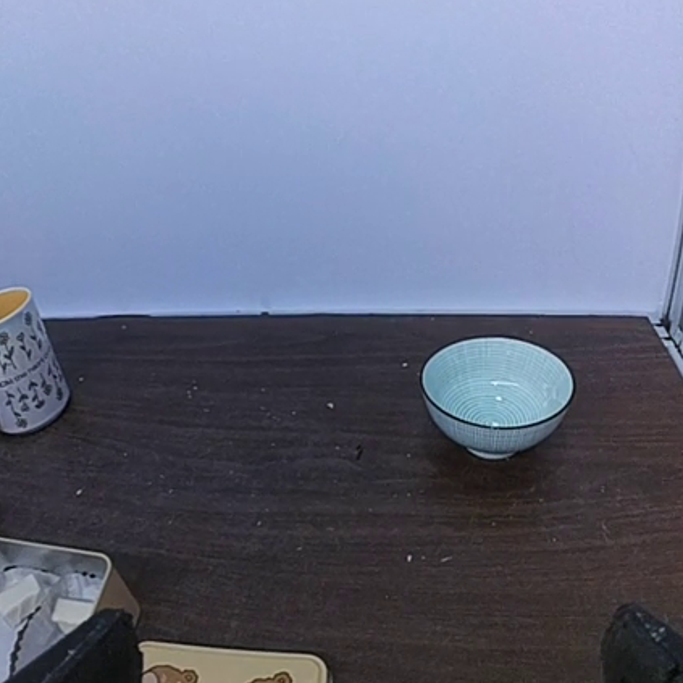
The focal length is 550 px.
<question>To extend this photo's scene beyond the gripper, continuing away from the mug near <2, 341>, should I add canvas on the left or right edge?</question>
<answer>Right.</answer>
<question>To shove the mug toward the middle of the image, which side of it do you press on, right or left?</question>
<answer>Left.</answer>
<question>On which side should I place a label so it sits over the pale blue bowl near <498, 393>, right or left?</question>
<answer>Right.</answer>
